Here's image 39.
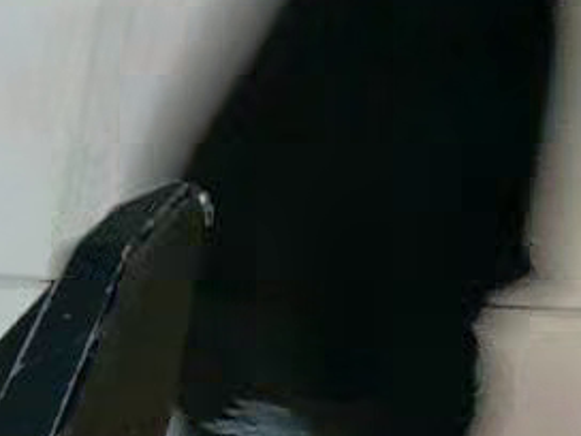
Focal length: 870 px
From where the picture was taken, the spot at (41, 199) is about 861 millimeters away.
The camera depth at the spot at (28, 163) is 871 millimeters.
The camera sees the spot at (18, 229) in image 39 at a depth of 853 millimeters.
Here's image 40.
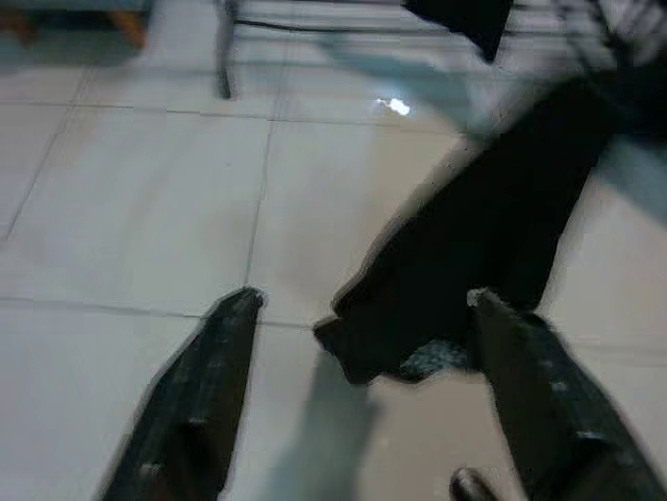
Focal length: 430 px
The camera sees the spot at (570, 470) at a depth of 69 millimeters.
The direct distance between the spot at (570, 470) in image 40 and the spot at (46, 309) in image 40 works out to 980 millimeters.
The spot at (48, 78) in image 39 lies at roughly 896 millimeters from the camera.
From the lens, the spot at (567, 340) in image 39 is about 830 millimeters away.
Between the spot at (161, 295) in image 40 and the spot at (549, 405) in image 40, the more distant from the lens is the spot at (161, 295) in image 40.
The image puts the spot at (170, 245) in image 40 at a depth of 890 millimeters.
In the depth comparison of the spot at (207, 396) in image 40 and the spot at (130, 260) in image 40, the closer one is the spot at (207, 396) in image 40.
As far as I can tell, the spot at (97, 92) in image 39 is 892 millimeters from the camera.
